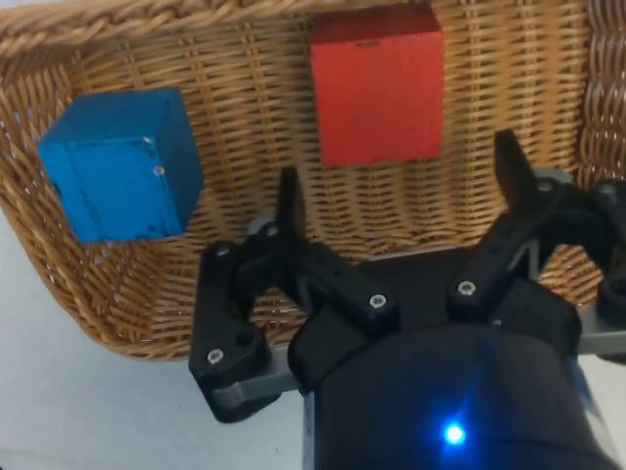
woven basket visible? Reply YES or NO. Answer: YES.
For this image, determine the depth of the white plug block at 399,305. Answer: Not found.
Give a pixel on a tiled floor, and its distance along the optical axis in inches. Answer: Not in frame.
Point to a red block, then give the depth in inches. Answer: 377,82, 8.9 inches
